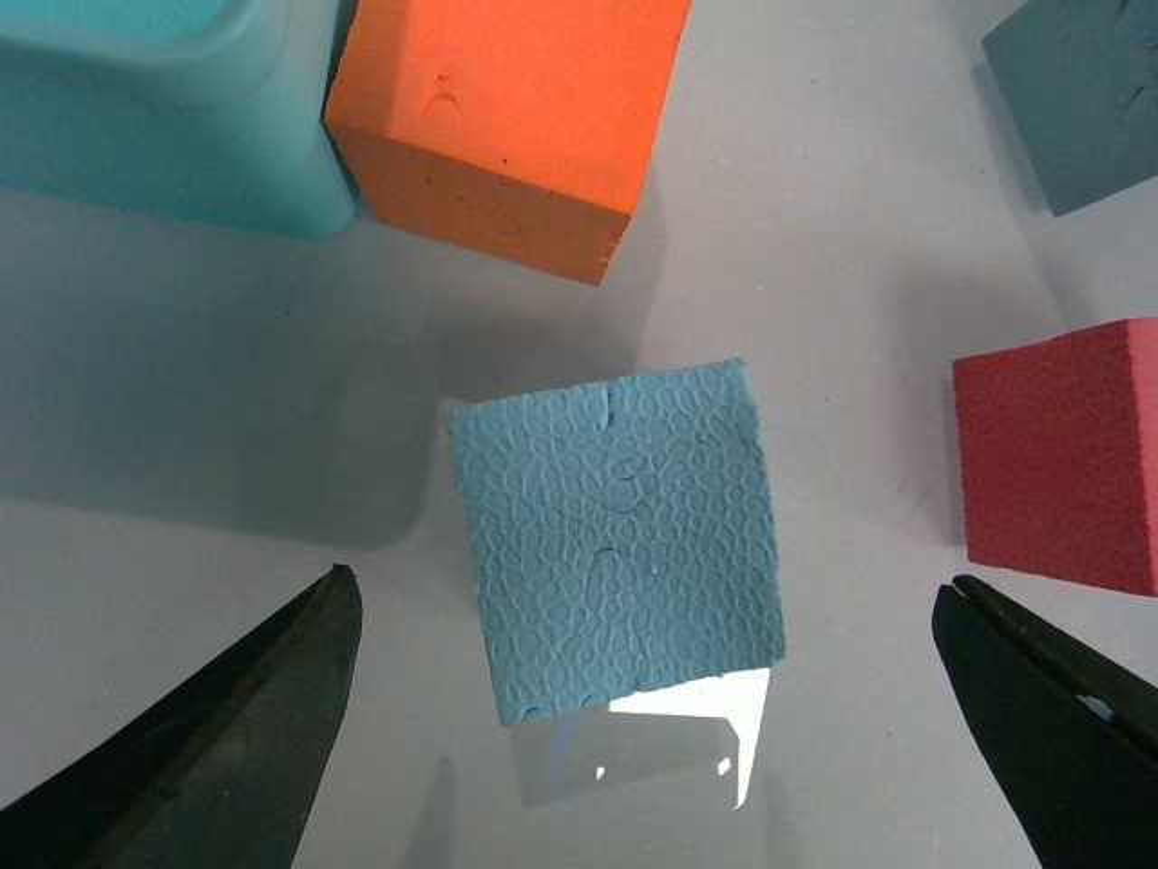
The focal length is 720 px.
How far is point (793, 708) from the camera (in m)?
0.198
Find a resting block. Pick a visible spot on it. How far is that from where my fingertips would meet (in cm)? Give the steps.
Where the fingertips would meet: pixel (640, 597), depth ≈ 10.2 cm
Resting block: pixel (617, 498), depth ≈ 13.0 cm
Forward = object depth - fingertip depth = 13.0 - 10.2 = 2.8 cm
Right of the fingertips ≈ -0.2 cm
Down from the fingertips ≈ -1.2 cm
Distance = √(forward² + right² + down²) = √(2.8² + (-0.2)² + (-1.2)²) = 3.1 cm
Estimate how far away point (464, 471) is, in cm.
12.7
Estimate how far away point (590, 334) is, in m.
0.198
